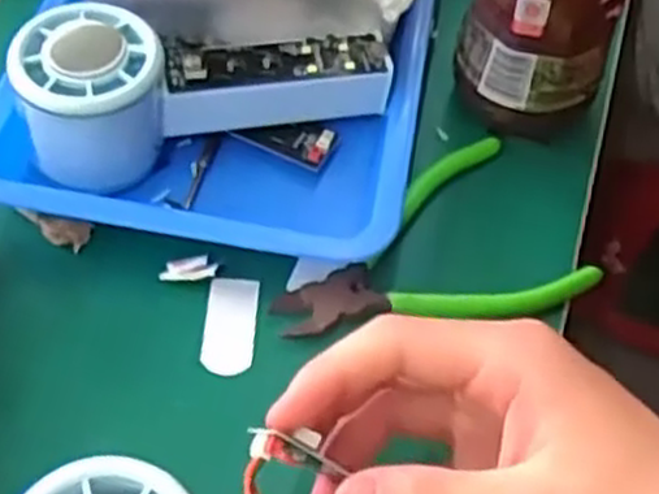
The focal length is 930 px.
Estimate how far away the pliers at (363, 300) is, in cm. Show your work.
Opposite edges: (274, 311), (499, 138)
True size across the line of sight ≈ 11.1 cm
Apparent size = √((499 − 274)² + (311 − 138)²) = 284 px
Depth = focal length × true size ÷ apparent size = 930 × 11.1 ÷ 284 = 36.3 cm
